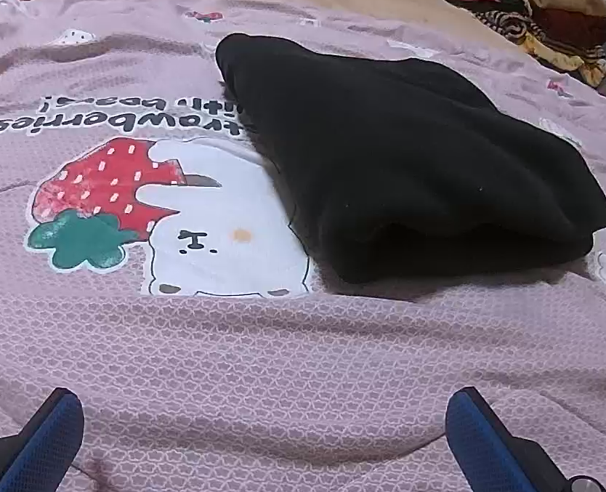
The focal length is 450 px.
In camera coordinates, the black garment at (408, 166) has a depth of 7.8 inches.
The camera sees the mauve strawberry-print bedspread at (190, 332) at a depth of 6.4 inches.
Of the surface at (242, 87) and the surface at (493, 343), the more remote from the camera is the surface at (242, 87).
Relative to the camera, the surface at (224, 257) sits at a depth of 8.3 inches.
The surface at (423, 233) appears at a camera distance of 7.7 inches.
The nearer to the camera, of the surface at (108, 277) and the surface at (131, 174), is the surface at (108, 277).
